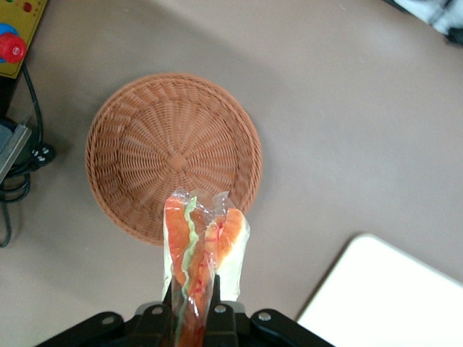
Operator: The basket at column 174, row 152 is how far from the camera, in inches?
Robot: 19.3 inches.
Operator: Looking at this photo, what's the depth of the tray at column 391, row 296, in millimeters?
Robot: 562 millimeters.
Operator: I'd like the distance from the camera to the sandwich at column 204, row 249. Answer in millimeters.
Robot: 161 millimeters.
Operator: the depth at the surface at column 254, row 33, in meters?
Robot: 0.475 meters.
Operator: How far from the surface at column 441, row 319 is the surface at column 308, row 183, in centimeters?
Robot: 40.4 centimeters.
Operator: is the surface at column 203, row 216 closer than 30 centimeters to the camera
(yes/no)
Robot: Yes.
